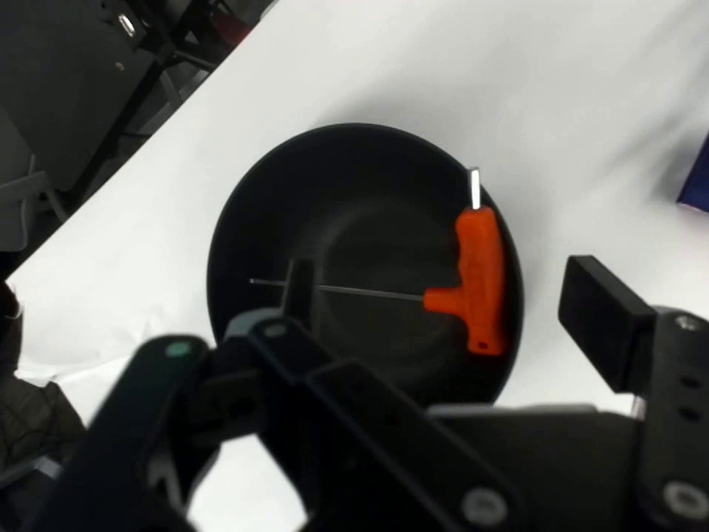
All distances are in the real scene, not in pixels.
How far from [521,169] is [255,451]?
271 mm

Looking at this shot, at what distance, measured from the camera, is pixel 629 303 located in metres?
0.14

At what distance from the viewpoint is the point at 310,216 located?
1.159ft

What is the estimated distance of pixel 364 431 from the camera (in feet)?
0.27

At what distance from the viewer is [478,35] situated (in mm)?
312

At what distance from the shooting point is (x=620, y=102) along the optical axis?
0.917 feet

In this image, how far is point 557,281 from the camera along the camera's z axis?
29.9 centimetres

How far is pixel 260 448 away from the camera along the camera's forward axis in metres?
0.40

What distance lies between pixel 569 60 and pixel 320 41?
158 mm

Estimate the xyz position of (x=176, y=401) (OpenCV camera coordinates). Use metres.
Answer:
(-0.031, 0.024, 0.094)

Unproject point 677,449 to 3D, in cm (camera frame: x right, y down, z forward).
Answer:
(4.6, 2.6, 7.7)

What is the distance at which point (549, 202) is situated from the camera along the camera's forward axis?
297mm

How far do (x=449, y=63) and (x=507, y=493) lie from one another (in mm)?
294

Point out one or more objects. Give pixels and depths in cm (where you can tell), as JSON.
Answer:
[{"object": "key", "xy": [484, 269]}, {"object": "bowl", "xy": [355, 159], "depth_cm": 30.5}]

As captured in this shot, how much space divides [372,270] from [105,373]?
0.26 metres

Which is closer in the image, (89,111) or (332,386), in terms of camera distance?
(332,386)

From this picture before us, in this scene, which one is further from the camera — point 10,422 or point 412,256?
point 10,422

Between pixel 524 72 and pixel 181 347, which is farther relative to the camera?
pixel 524 72
